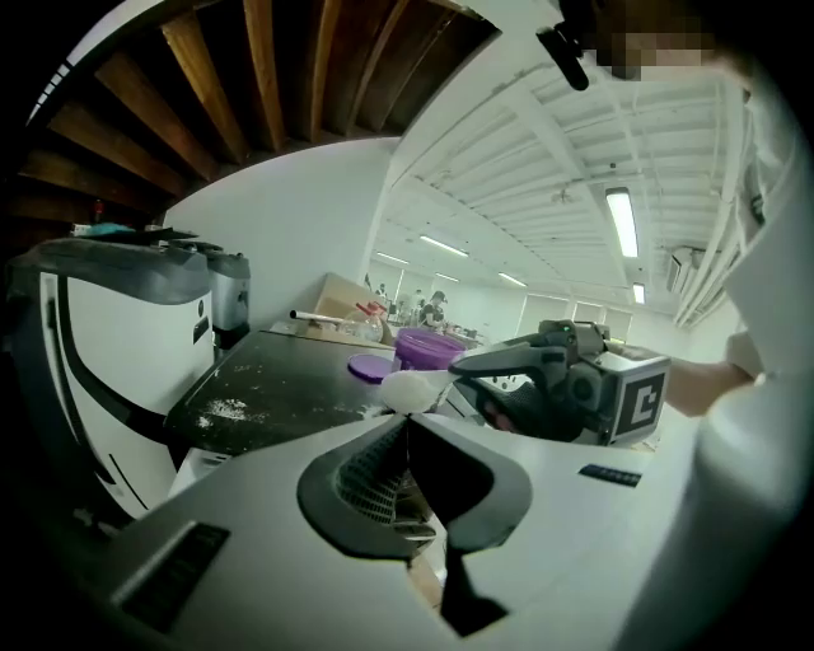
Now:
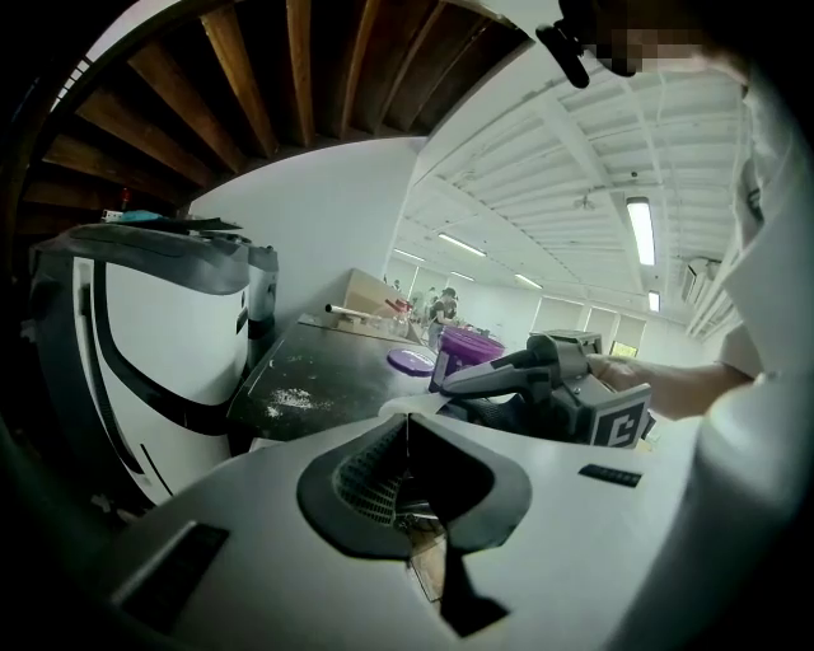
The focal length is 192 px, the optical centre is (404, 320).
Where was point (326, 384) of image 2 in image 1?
[268, 395]
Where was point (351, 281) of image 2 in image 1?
[326, 286]
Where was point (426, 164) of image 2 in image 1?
[401, 165]
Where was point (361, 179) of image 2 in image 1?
[334, 182]
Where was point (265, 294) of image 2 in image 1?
[235, 302]
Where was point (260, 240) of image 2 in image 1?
[229, 248]
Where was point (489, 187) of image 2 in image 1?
[466, 186]
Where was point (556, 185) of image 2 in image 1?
[534, 180]
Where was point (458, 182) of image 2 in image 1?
[436, 182]
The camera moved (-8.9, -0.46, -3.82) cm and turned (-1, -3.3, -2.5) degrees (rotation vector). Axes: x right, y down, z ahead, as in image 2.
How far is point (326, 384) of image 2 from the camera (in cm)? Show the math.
Same point in image 1: (268, 395)
Lens distortion: too large to triangulate
Depth ≈ 36.5 cm
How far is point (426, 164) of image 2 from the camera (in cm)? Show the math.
Same point in image 1: (401, 165)
Lens distortion: too large to triangulate
Depth ≈ 163.4 cm
